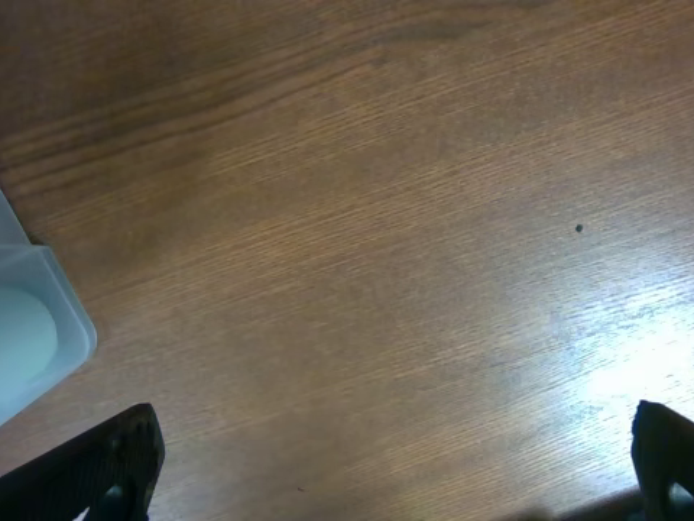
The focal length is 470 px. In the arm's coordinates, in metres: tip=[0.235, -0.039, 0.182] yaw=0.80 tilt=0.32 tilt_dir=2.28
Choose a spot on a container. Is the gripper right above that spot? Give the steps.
Container: pixel (9, 324)
Spot straight below the gripper: (378, 283)
Error right in the picture ~ -0.215 m
Error up in the picture ~ -0.022 m
Picture right, in the arm's axes = (cos(yaw), sin(yaw)) = (cos(0.80), sin(0.80)) = (0.697, 0.717)
Picture up, in the arm's axes = (-sin(yaw), cos(yaw)) = (-0.717, 0.697)
Move = error right * picture right + error up * picture up = -0.215 * (0.697, 0.717) + (-0.022) * (-0.717, 0.697) = (-0.134, -0.169) m
New position = tip + move = (0.235, -0.039) + (-0.134, -0.169) = (0.101, -0.208) m
Distance to move = sqrt((-0.134)**2 + (-0.169)**2) = 0.216 m
Lined up (within 0.02 m)? 0.216 >= 0.02, so no
